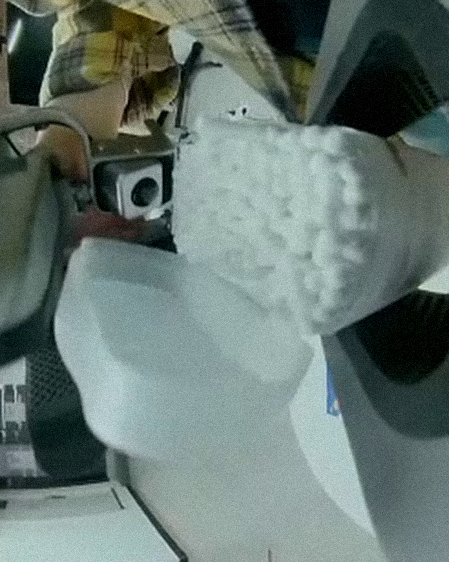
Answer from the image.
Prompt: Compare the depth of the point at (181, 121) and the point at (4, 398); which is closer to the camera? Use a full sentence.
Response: Comparing the point at (181, 121) with the point at (4, 398), the nearer to the camera is the point at (181, 121).

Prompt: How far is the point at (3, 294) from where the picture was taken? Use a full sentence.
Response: The photo places the point at (3, 294) at a depth of 0.08 m.

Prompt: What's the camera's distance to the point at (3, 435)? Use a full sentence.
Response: In camera coordinates, the point at (3, 435) has a depth of 3.68 m.

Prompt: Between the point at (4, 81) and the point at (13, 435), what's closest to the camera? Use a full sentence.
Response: Looking at the point at (4, 81) and the point at (13, 435), what sits nearer the lens is the point at (4, 81).

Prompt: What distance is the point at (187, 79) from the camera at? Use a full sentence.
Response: As far as I can tell, the point at (187, 79) is 2.34 m from the camera.

